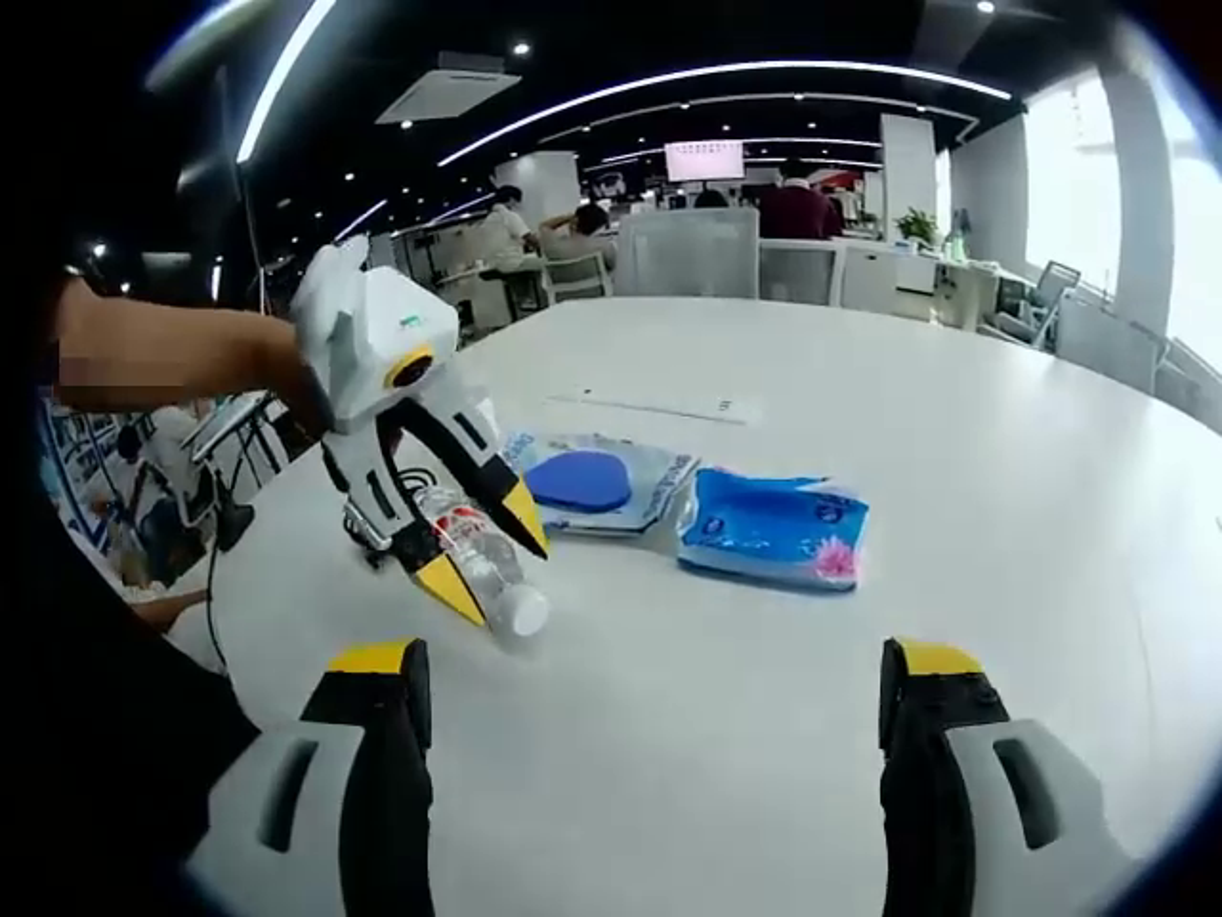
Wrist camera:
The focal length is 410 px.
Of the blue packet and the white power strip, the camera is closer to the blue packet.
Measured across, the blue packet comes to 7.9 cm.
